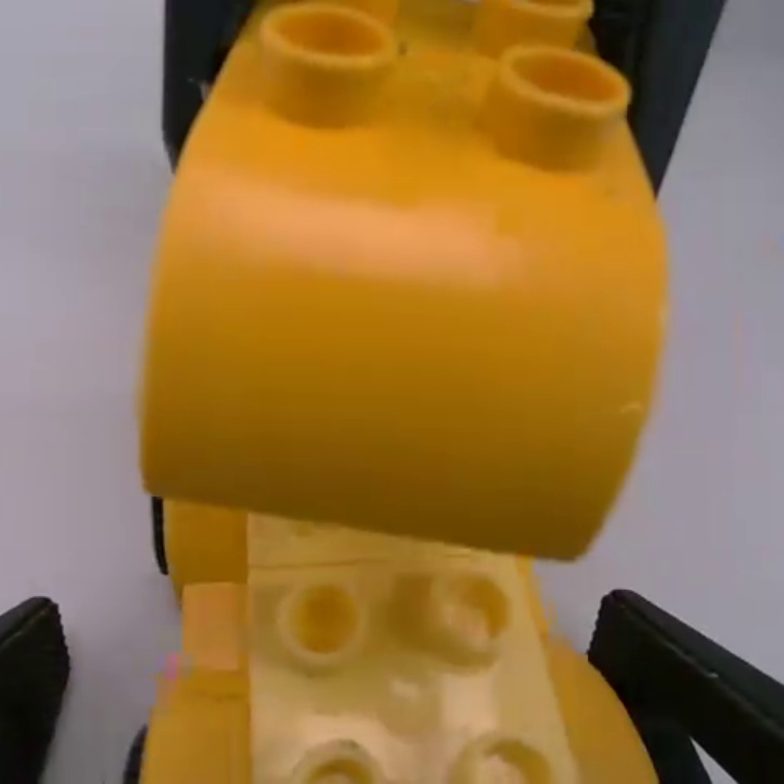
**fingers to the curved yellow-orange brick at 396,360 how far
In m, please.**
My estimate: 0.067 m.

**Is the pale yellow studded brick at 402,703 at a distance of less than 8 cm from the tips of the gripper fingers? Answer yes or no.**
Yes.

